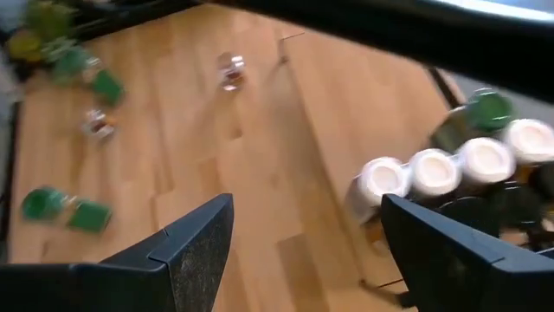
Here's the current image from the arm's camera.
Prompt: If some code reports x(the green-lidded spice jar @ column 48, row 206) > x(the white lid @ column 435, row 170) for this photo, which way across the image, left or right, does its x-axis run?
Response: left

Prompt: If one arm comes in from the left edge of the photo and another from the right, which arm is farther from the white lid, left or right?
Response: left

Prompt: Which side, right or left, should the arm veer to deliberately nudge the white-lidded jar @ column 486, row 156?
Response: right

Prompt: Which side edge of the image is the green-lidded spice jar @ column 48, row 206 not nearer to than the white-lidded jar @ column 486, row 156, right or left?
Response: right

